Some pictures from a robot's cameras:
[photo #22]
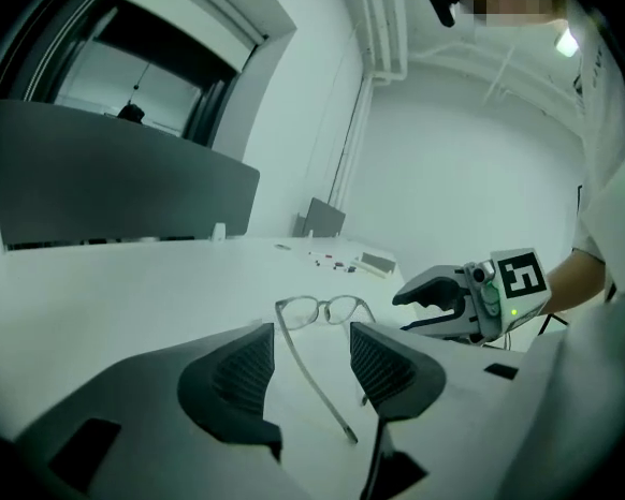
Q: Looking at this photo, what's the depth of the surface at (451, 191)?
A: Approx. 126.6 cm.
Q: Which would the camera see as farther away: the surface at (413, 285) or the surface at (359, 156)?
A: The surface at (359, 156).
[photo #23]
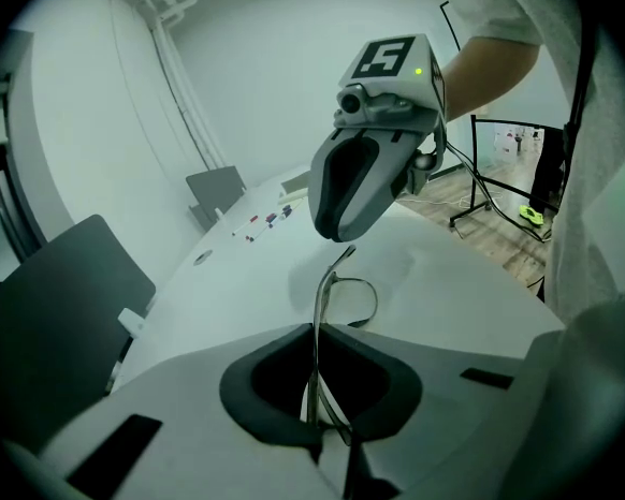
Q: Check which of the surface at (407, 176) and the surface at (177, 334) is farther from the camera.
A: The surface at (177, 334).
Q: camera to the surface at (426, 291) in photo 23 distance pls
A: Approx. 13.9 cm.
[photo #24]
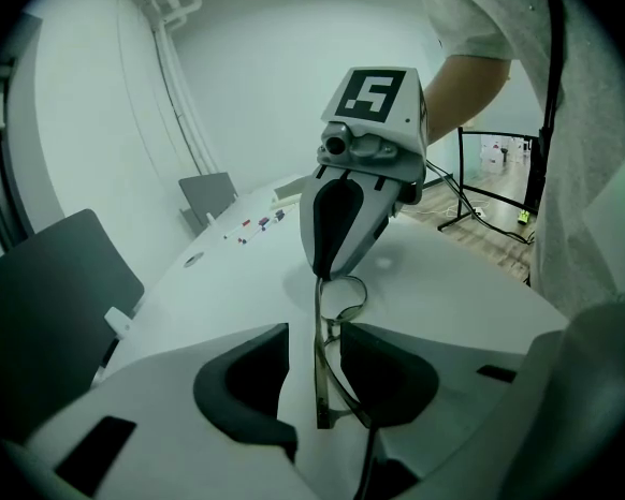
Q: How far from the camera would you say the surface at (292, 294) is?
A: Approx. 19.3 cm.
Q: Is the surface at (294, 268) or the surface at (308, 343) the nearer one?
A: The surface at (308, 343).
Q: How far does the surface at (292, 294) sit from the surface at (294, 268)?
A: Approx. 5.0 cm.
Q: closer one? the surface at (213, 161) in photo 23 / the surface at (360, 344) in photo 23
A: The surface at (360, 344) in photo 23.
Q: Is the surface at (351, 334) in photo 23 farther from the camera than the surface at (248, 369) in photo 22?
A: Yes.
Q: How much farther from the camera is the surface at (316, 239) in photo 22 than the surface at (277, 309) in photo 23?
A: 85.8 cm.
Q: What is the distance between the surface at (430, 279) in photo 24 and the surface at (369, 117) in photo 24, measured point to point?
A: Approx. 16.3 cm.
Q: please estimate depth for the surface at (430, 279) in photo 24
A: Approx. 14.6 cm.
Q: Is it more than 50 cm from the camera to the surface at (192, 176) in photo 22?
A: No.
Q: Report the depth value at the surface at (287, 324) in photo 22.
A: Approx. 22.3 cm.
